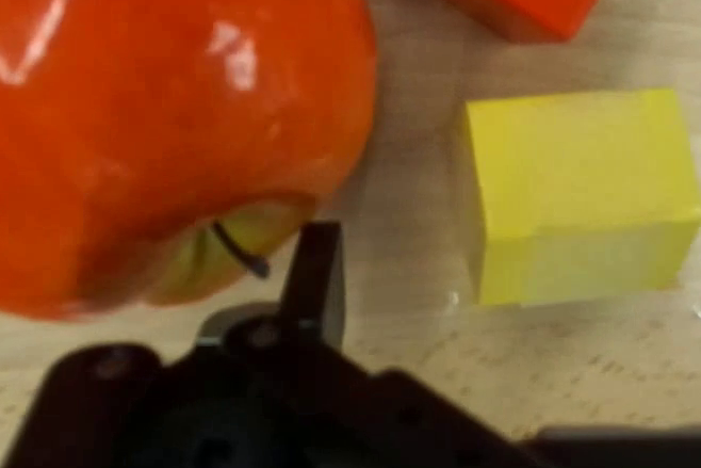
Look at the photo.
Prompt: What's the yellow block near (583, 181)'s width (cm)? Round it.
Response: approximately 4 centimeters

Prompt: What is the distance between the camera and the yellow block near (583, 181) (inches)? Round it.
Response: approximately 5 inches

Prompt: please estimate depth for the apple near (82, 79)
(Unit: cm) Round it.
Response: approximately 9 centimeters

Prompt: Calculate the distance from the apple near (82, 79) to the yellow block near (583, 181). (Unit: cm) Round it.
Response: approximately 8 centimeters

